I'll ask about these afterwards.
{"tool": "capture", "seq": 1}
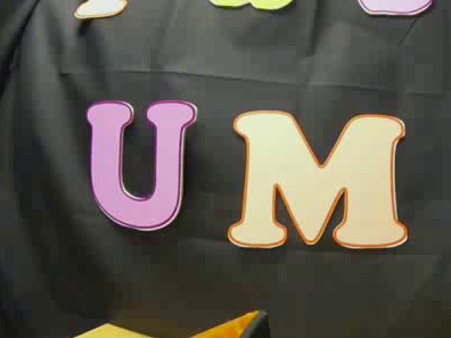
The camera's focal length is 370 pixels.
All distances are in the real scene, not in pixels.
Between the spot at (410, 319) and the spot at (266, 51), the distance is 70.2 cm.
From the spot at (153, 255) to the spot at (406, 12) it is 83.1 cm.
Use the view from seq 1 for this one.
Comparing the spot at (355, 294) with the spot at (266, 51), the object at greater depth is the spot at (266, 51).
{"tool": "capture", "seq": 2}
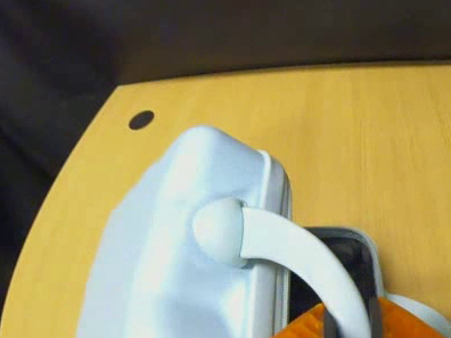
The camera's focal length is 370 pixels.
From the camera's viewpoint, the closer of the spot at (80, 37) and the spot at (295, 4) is the spot at (295, 4).
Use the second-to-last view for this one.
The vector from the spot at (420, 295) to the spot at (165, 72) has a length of 76.5 cm.
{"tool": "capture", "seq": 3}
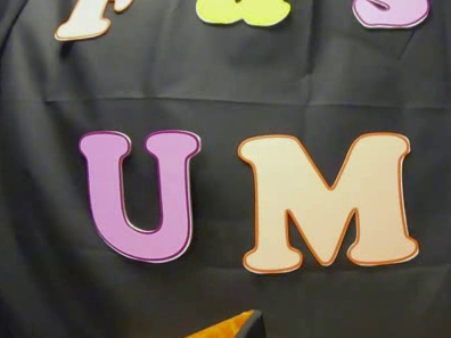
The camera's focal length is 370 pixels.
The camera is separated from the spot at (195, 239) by 73.4 cm.
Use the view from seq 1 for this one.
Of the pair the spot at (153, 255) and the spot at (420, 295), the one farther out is the spot at (153, 255).
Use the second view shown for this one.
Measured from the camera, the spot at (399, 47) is 56.6 cm away.
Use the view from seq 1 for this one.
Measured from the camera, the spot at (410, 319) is 60.3 cm away.
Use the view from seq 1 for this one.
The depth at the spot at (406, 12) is 67.2 cm.
